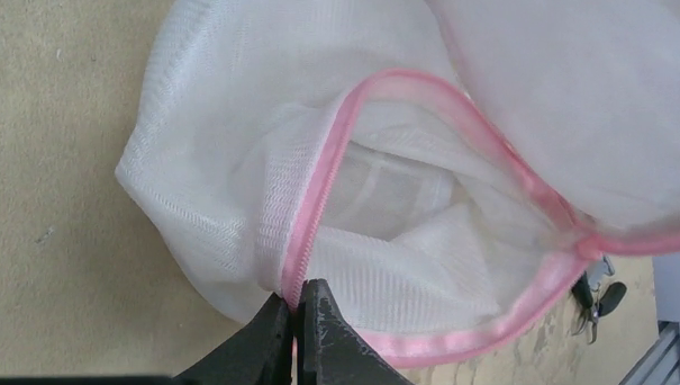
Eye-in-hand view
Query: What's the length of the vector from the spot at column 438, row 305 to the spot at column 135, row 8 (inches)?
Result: 6.1 inches
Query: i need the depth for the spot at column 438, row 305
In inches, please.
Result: 7.2 inches
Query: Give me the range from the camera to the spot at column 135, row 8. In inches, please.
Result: 6.8 inches
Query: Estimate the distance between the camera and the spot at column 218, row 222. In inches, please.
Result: 5.0 inches
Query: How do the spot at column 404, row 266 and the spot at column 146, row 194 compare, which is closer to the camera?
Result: The spot at column 146, row 194
